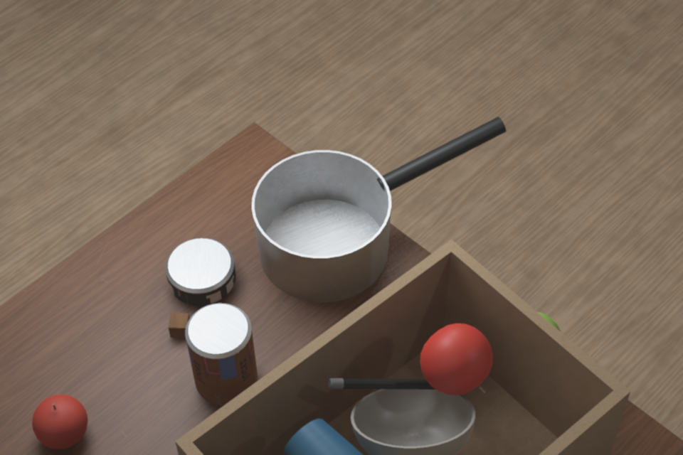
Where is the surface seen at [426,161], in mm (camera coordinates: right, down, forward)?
(105, -81, 1545)

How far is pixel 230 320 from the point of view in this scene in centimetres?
139.6

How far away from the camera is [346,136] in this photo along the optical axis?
2.571 metres

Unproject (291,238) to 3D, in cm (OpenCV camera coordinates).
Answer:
(-6.4, 1.4, 160.0)

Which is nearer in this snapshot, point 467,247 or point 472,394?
point 472,394

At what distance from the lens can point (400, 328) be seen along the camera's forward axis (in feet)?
4.622

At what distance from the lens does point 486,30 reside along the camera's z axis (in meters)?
2.760

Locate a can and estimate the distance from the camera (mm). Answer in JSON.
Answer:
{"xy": [221, 352], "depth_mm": 1370}

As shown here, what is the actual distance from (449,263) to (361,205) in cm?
25.9

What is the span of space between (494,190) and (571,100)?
30.3 cm

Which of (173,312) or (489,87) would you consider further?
(489,87)

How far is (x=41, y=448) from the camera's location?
1.423 meters

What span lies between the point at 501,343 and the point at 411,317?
4.11 inches

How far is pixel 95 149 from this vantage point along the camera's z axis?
8.396 feet

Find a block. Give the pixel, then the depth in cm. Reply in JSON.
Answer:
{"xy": [178, 324], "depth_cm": 149.9}

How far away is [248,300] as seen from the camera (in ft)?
5.073

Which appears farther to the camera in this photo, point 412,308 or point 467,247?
point 467,247

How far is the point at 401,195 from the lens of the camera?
2472 millimetres

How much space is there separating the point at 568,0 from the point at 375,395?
1694 millimetres
